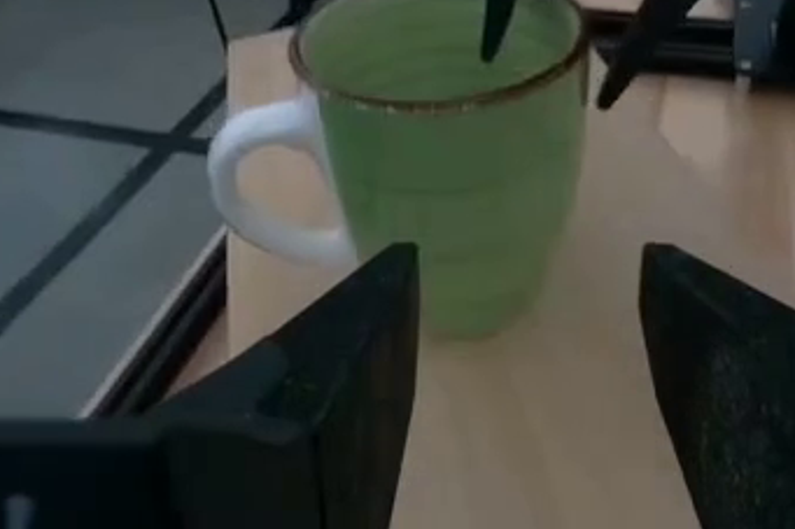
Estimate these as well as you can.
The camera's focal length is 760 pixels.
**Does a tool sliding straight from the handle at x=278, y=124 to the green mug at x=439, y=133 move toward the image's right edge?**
yes

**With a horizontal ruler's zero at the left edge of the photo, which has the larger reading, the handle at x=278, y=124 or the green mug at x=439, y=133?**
the green mug

